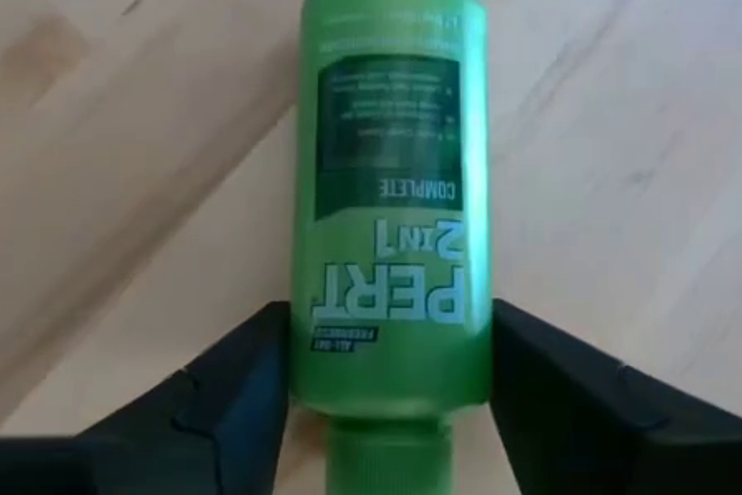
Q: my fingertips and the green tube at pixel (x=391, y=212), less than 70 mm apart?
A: Yes.
